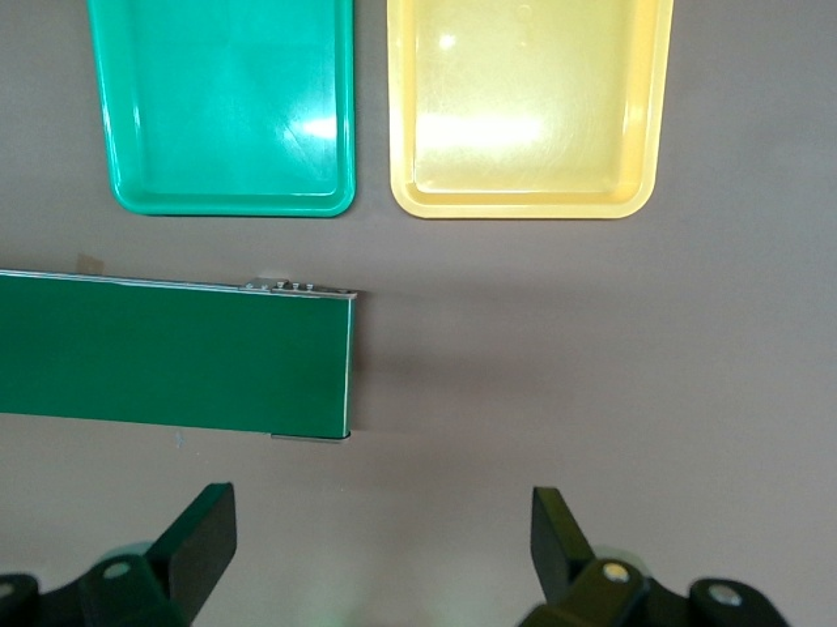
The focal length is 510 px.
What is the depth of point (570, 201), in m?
0.523
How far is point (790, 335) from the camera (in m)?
0.560
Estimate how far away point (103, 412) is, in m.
0.524
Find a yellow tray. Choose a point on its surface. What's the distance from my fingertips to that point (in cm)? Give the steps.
Where the fingertips would meet: pixel (388, 499), depth ≈ 16.4 cm
Yellow tray: pixel (527, 103), depth ≈ 51.2 cm
Forward = object depth - fingertip depth = 51.2 - 16.4 = 34.8 cm
Right of the fingertips ≈ 11.8 cm
Down from the fingertips ≈ -27.5 cm
Total distance = sqrt(forward^2 + right^2 + down^2) = sqrt(34.8^2 + 11.8^2 + (-27.5)^2) = 45.9 cm
